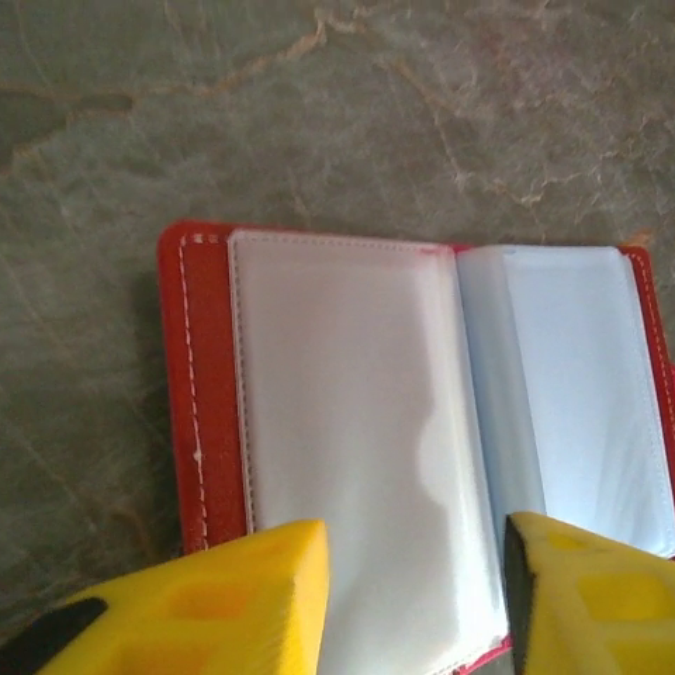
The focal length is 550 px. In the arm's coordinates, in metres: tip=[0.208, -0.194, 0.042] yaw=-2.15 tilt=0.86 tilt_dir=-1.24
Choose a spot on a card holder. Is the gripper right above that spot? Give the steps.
Card holder: pixel (429, 450)
Where the gripper would land: (356, 529)
Error right in the picture ≈ 0.018 m
Error up in the picture ≈ 0.016 m
Picture right, in the arm's axes = (cos(yaw), sin(yaw)) = (cos(-2.15), sin(-2.15)) = (-0.547, -0.837)
Picture up, in the arm's axes = (-sin(yaw), cos(yaw)) = (0.837, -0.547)
Move = error right · picture right + error up · picture up = 0.018 · (-0.547, -0.837) + 0.016 · (0.837, -0.547) = (0.004, -0.024) m
New position = tip + move = (0.208, -0.194) + (0.004, -0.024) = (0.212, -0.218) m
Length of the move = √(0.004² + (-0.024)²) = 0.024 m
Lined up (within 0.02 m)? 0.024 ≥ 0.02, so no
